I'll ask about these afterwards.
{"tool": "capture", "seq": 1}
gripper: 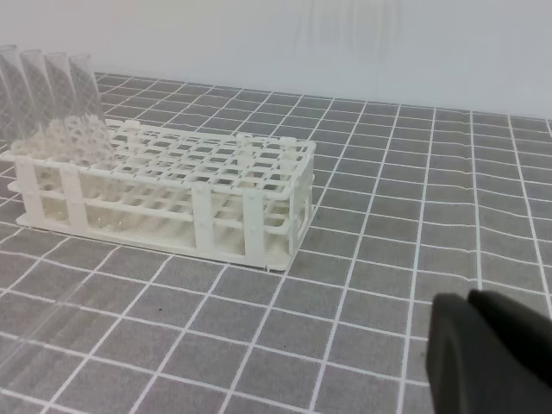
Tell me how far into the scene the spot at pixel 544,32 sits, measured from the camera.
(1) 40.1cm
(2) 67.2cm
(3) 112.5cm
2
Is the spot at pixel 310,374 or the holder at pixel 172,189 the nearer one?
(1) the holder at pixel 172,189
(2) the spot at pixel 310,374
2
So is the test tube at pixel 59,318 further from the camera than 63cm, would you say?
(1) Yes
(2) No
2
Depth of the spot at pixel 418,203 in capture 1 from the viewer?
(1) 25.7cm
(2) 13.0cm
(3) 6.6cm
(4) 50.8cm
4
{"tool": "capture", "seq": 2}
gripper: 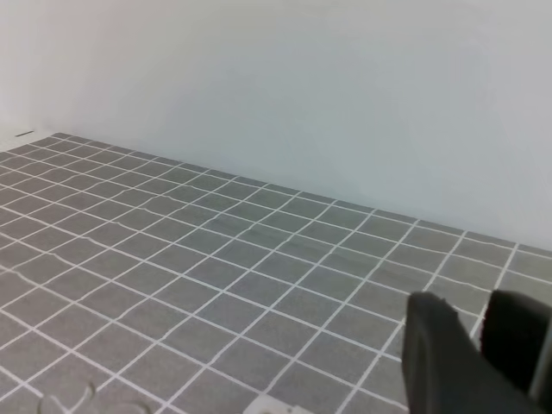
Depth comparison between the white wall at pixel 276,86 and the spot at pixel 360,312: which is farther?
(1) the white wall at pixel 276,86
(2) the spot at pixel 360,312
1
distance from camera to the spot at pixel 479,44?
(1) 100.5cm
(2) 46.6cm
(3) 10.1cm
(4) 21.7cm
2
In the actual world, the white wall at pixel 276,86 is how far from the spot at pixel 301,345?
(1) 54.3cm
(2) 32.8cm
2
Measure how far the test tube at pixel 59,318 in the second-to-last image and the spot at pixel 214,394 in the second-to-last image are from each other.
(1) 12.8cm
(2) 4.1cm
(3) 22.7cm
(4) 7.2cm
1
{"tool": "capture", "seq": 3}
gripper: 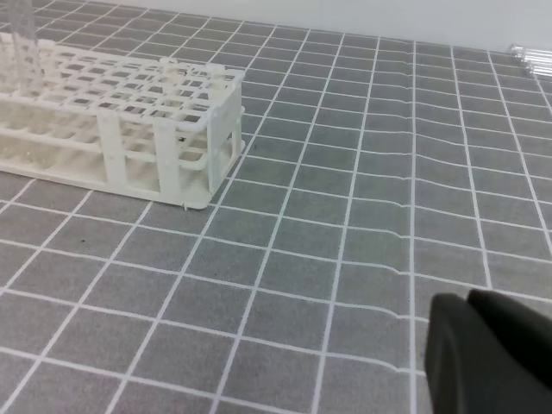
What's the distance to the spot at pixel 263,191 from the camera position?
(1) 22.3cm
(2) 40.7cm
2
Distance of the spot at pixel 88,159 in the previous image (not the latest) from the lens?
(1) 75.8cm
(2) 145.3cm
1
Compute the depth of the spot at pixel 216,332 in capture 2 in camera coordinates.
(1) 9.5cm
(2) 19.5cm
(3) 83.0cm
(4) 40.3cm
4
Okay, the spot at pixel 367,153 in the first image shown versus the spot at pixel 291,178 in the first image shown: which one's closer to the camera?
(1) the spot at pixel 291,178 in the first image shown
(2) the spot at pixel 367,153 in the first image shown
1
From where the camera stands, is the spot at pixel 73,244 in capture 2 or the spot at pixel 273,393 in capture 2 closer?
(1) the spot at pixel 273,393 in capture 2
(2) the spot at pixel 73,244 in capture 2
1
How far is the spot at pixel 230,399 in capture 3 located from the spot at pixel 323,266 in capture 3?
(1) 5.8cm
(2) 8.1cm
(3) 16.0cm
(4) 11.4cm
4
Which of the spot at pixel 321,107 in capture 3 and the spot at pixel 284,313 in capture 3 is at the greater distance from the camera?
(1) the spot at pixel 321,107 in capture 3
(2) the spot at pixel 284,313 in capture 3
1
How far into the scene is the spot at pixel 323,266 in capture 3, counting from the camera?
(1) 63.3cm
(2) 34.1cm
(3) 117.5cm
2
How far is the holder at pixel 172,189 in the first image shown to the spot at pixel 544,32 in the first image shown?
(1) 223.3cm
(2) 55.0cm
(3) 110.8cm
2
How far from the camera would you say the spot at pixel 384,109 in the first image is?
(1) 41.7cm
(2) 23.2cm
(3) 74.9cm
3
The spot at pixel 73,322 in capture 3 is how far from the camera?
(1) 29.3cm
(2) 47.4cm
1
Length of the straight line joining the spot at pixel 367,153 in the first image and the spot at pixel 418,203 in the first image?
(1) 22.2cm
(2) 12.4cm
2
